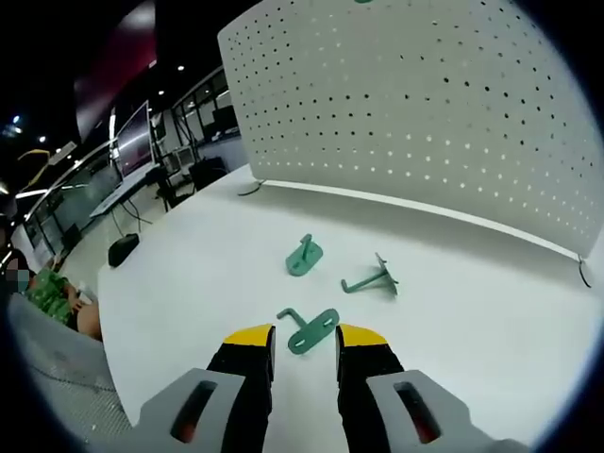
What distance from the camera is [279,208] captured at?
0.32 m

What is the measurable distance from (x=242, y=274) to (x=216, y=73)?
5.47 m

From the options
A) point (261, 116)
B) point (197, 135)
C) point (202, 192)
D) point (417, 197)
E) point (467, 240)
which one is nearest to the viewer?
point (467, 240)

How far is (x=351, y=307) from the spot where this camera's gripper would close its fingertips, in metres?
0.04

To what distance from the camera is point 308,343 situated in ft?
0.42

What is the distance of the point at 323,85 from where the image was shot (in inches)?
8.59

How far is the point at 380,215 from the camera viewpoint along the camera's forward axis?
0.25 m

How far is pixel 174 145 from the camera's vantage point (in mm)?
4688

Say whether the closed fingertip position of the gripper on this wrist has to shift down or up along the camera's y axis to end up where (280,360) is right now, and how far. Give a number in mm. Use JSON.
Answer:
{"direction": "down", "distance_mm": 40}

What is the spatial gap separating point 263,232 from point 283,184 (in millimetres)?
160

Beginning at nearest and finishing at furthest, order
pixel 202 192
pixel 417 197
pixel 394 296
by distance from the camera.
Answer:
pixel 394 296
pixel 417 197
pixel 202 192

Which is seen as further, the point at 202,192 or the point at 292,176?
the point at 202,192

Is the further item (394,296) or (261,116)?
(261,116)

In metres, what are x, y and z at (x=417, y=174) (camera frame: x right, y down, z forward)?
(0.147, -0.077, 0.223)

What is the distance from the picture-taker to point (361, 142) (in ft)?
0.80

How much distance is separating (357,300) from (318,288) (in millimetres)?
38

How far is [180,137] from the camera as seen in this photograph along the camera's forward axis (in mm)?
4743

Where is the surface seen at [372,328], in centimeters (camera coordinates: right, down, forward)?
(5.2, 7.4, 13.6)

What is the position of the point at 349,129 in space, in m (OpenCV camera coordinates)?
(0.061, -0.142, 0.243)

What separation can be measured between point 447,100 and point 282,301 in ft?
0.92

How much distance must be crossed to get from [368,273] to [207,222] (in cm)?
28.9

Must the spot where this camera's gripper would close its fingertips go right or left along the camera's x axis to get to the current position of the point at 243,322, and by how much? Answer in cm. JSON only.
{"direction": "left", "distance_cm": 6.7}

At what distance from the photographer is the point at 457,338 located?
0.10 metres

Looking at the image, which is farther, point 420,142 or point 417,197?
point 417,197

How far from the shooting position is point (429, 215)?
9.17 inches

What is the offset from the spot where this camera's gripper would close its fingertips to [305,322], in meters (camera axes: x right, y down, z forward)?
(-0.011, 0.017, 0.024)

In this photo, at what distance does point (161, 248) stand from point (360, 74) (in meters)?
0.41
